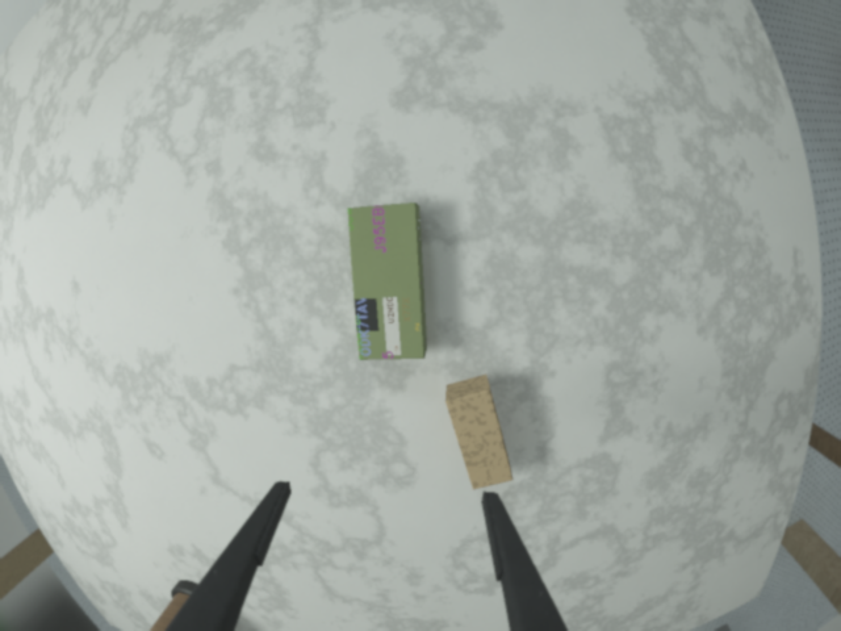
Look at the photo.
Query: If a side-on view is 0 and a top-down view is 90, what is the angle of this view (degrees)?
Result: 78
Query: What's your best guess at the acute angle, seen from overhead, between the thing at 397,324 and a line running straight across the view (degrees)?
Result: 87
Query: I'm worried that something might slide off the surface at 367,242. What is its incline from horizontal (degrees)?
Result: 0
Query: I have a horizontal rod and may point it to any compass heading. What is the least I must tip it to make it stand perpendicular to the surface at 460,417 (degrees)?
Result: 90
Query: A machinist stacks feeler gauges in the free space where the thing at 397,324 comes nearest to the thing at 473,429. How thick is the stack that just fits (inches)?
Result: 1.1
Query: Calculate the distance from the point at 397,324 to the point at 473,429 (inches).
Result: 3.3
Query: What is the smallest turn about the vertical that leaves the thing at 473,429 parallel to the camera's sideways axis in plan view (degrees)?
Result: 73
